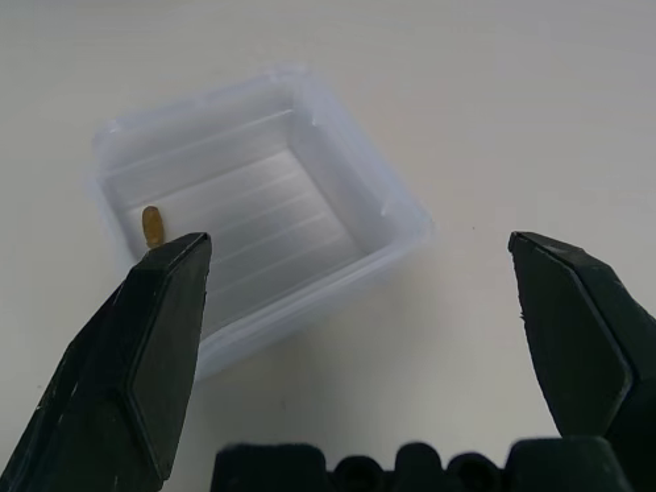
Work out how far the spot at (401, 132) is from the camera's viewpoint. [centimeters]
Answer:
30.5cm.
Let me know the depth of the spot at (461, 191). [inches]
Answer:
11.2in.
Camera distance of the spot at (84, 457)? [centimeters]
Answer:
7.1cm.
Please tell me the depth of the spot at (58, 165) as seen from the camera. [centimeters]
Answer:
26.8cm.
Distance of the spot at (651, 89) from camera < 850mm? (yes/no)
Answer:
Yes.
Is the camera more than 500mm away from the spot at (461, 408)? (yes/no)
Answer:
No.
